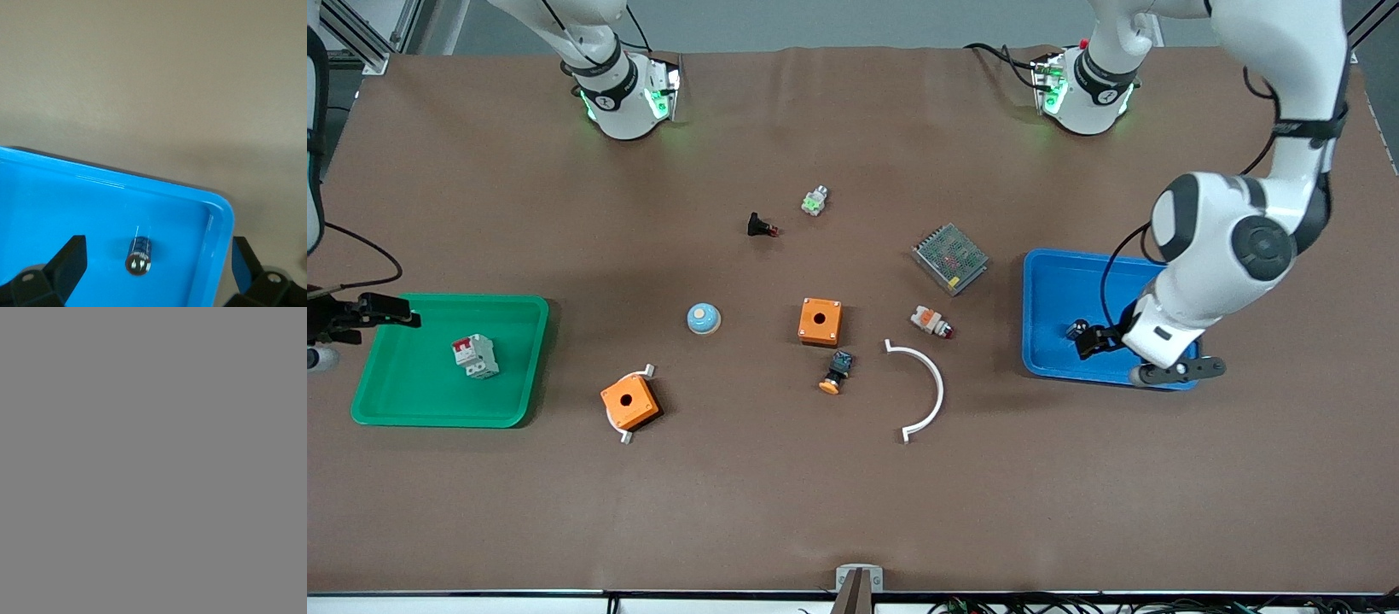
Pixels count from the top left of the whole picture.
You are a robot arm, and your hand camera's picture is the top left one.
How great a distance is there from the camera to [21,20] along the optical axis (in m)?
0.315

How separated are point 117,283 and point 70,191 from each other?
0.467 feet

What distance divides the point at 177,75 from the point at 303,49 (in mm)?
170

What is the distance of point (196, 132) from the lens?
32.2 centimetres

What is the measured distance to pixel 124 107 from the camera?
1.053 feet

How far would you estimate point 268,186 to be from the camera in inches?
12.84

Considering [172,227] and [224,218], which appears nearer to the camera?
[224,218]

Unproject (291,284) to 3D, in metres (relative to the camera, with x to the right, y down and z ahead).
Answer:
(0.059, 0.055, 0.099)

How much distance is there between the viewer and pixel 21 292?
98 mm

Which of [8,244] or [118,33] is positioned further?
[8,244]

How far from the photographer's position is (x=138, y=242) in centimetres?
31.8

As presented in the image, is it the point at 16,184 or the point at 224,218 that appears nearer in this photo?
the point at 224,218

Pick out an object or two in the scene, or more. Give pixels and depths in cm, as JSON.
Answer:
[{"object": "capacitor", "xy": [139, 255], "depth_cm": 28.7}]

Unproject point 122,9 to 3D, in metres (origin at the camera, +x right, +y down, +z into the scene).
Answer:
(-0.038, -0.178, 0.311)

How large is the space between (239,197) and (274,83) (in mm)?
160

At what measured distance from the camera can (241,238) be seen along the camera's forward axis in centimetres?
13.9

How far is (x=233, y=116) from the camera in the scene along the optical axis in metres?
0.319

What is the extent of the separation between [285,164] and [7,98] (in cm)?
36.9
